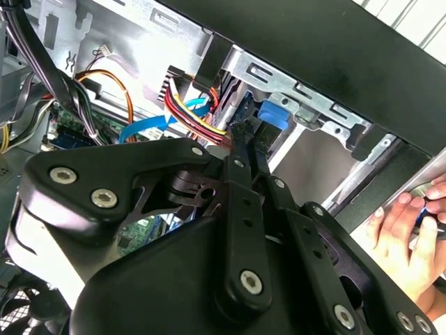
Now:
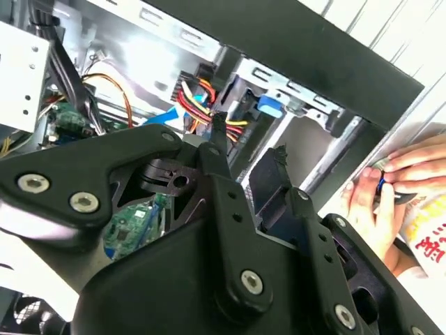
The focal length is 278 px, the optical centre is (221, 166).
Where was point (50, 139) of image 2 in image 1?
[49, 137]
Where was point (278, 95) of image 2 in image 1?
[284, 102]
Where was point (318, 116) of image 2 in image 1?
[337, 130]
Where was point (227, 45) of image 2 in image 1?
[214, 33]
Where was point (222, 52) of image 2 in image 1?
[208, 42]
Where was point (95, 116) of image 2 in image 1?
[85, 114]
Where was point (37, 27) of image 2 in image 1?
[1, 9]
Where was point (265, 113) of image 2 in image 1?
[267, 123]
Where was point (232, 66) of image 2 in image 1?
[221, 61]
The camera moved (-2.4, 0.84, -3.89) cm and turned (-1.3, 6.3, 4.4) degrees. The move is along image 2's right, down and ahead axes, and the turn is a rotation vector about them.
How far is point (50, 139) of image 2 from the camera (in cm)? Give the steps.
In image 1: (49, 137)
Lens distortion: small
With the camera's turn undone = (49, 137) rotated by (1.3, -6.3, -4.4) degrees = (1, 144)
Parallax in x = 1 - 50 = -49 px
Pixels from centre = 1 - 221 = -220 px
Depth = (focal length * move right - pixels from centre * move ahead) / parallax = (278 * (-2.4) - (-220) * (-3.89)) / (-49) = (-667.2 - 855.8) / (-49) = -1523 / (-49) = 31.1 cm
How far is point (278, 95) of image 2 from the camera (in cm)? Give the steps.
In image 1: (284, 102)
Lens distortion: small
With the camera's turn undone = (284, 102) rotated by (1.3, -6.3, -4.4) degrees = (248, 93)
Parallax in x = 248 - 278 = -30 px
Pixels from centre = 248 - 221 = 27 px
Depth = (focal length * move right - pixels from centre * move ahead) / parallax = (278 * (-2.4) - 27 * (-3.89)) / (-30) = (-667.2 - (-105.03)) / (-30) = -562.17 / (-30) = 18.7 cm
